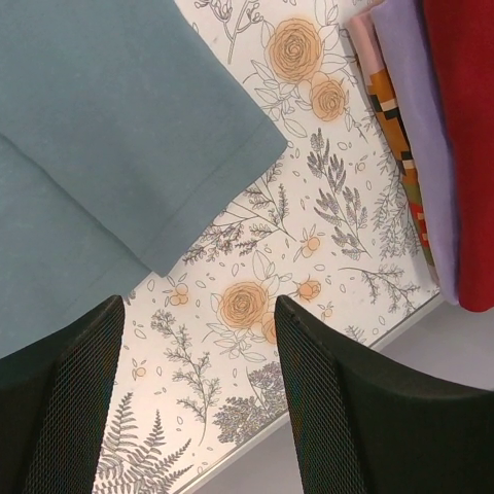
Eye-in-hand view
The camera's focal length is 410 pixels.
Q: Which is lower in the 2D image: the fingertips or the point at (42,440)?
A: the point at (42,440)
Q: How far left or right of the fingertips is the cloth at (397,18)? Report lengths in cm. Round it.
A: 11 centimetres right
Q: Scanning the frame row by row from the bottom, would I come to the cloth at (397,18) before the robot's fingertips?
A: no
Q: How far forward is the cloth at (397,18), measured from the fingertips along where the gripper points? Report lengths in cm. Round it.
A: 17 centimetres
